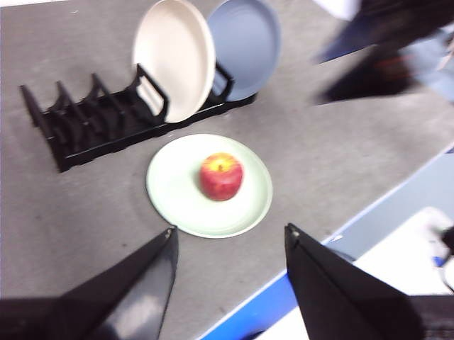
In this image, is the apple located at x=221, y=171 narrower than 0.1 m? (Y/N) Y
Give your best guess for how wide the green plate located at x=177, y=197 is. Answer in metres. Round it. About 0.20 m, judging by the image.
